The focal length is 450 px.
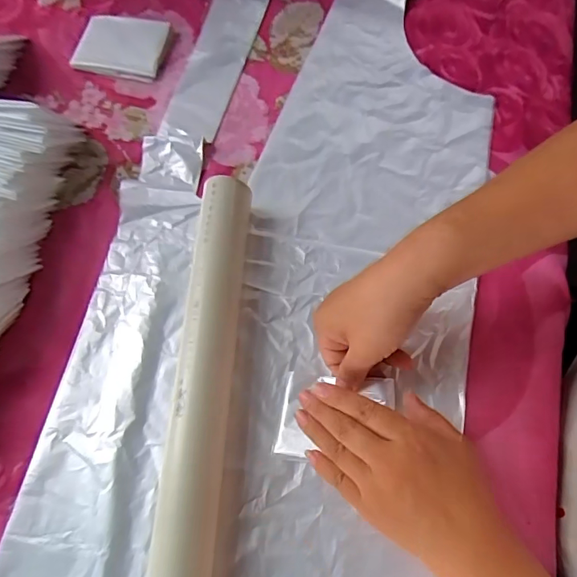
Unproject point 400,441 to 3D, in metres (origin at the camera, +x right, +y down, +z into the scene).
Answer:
(0.068, 0.093, 0.251)

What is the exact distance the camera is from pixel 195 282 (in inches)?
13.39

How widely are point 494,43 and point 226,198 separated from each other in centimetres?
32.1

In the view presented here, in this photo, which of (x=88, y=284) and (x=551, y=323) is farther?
(x=88, y=284)

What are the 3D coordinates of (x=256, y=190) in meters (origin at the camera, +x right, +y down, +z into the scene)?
(-0.024, -0.080, 0.412)

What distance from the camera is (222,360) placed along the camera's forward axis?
0.33 metres

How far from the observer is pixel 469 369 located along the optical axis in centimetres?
32.5

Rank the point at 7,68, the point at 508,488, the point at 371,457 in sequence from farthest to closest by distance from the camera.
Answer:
the point at 7,68
the point at 508,488
the point at 371,457

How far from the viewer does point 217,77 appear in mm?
475

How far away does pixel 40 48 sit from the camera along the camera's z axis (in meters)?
0.51

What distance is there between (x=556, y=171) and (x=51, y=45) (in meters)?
0.48

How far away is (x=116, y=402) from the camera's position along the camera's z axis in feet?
1.12

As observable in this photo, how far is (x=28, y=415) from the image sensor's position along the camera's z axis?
344 mm

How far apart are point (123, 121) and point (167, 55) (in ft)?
0.28

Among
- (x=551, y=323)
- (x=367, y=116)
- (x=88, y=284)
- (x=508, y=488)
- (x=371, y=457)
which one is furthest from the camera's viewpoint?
(x=367, y=116)

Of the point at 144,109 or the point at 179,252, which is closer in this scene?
the point at 179,252

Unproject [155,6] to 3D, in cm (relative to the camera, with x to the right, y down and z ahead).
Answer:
(-12.5, -27.0, 51.3)

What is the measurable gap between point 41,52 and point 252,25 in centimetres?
20.3

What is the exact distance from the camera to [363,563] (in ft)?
0.89

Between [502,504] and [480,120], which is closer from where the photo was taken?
[502,504]

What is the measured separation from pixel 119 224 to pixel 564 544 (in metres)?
0.43

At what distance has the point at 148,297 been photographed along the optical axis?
377 millimetres

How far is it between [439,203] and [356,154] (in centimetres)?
8.7
